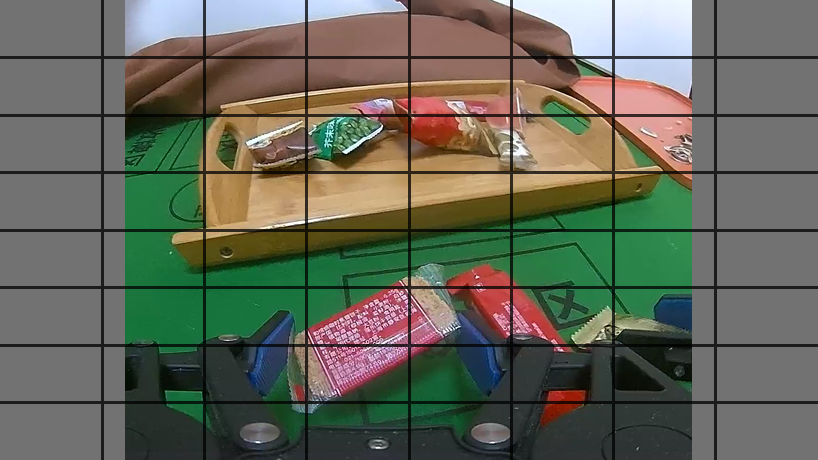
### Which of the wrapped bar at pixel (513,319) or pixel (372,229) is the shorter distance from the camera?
That would be the wrapped bar at pixel (513,319).

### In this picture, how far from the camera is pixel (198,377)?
Maybe 0.089 metres.

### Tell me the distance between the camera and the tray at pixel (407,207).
It's about 0.236 metres away.

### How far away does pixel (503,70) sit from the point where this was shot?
The camera is 0.505 metres from pixel (503,70).

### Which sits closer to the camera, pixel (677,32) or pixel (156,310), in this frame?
Should be pixel (156,310).

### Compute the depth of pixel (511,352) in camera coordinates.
Depth: 0.106 metres.

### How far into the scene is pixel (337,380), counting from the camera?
I'd say 0.135 metres.

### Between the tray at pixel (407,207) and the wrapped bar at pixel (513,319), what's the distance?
Estimated: 0.092 metres.

